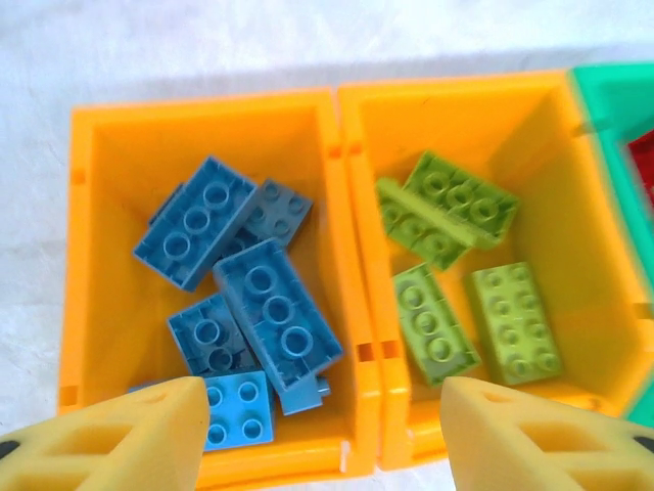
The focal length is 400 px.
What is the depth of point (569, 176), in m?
0.20
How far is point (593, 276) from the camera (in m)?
0.19
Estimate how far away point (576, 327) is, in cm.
19.8
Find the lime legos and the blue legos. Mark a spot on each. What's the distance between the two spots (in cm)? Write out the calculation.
Lime legos: at (516, 323), depth ≈ 21.8 cm
Blue legos: at (235, 276), depth ≈ 18.7 cm
Offset across the image ≈ 15.0 cm
Depth offset = 21.8 − 18.7 = 3.1 cm
Straight-line distance = √(offset across the image² + depth offset²) = √(15.0² + 3.1²) = 15.3 cm
